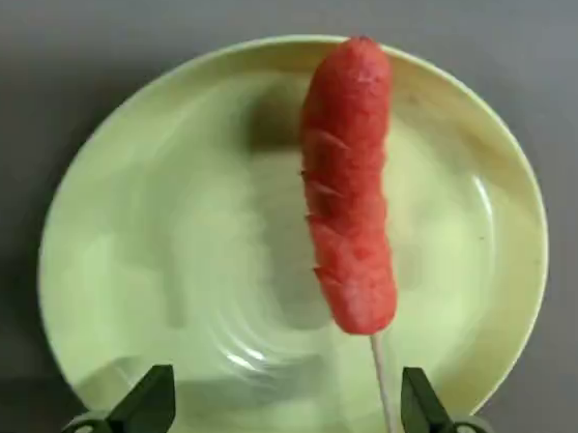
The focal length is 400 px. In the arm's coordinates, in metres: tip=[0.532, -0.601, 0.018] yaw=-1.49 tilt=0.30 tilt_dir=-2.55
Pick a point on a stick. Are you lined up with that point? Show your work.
Stick: pixel (383, 392)
Going straight down, the gripper lands at: (286, 349)
Offset right in the image ≈ 0.042 m
Offset up in the image ≈ -0.019 m
Image right, in the arm's axes = (cos(yaw), sin(yaw)) = (cos(-1.49), sin(-1.49)) = (0.081, -0.997)
Image up, in the arm's axes = (-sin(yaw), cos(yaw)) = (0.997, 0.081)
Move = offset right × image right + offset up × image up = 0.042 × (0.081, -0.997) + (-0.019) × (0.997, 0.081) = (-0.016, -0.043) m
New position = tip + move = (0.532, -0.601) + (-0.016, -0.043) = (0.516, -0.644) m
Length of the move = √((-0.016)² + (-0.043)²) = 0.046 m
Lined up (within 0.02 m)? 0.046 ≥ 0.02, so no
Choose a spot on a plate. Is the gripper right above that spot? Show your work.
Plate: pixel (134, 231)
Going straight down, the gripper lands at: (286, 349)
Offset right in the image ≈ -0.053 m
Offset up in the image ≈ 0.056 m
Image right, in the arm's axes = (cos(yaw), sin(yaw)) = (cos(-1.49), sin(-1.49)) = (0.081, -0.997)
Image up, in the arm's axes = (-sin(yaw), cos(yaw)) = (0.997, 0.081)
Move = offset right × image right + offset up × image up = -0.053 × (0.081, -0.997) + 0.056 × (0.997, 0.081) = (0.052, 0.057) m
New position = tip + move = (0.532, -0.601) + (0.052, 0.057) = (0.584, -0.544) m
Length of the move = √(0.052² + 0.057²) = 0.077 m
Lined up (within 0.02 m)? 0.077 ≥ 0.02, so no
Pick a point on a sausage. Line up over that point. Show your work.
Sausage: pixel (354, 190)
Going straight down, the gripper lands at: (286, 349)
Offset right in the image ≈ 0.021 m
Offset up in the image ≈ 0.076 m
Image right, in the arm's axes = (cos(yaw), sin(yaw)) = (cos(-1.49), sin(-1.49)) = (0.081, -0.997)
Image up, in the arm's axes = (-sin(yaw), cos(yaw)) = (0.997, 0.081)
Move = offset right × image right + offset up × image up = 0.021 × (0.081, -0.997) + 0.076 × (0.997, 0.081) = (0.077, -0.015) m
New position = tip + move = (0.532, -0.601) + (0.077, -0.015) = (0.609, -0.616) m
Length of the move = √(0.077² + (-0.015)²) = 0.078 m
Lined up to begin with (within 0.02 m)? 0.078 ≥ 0.02, so no
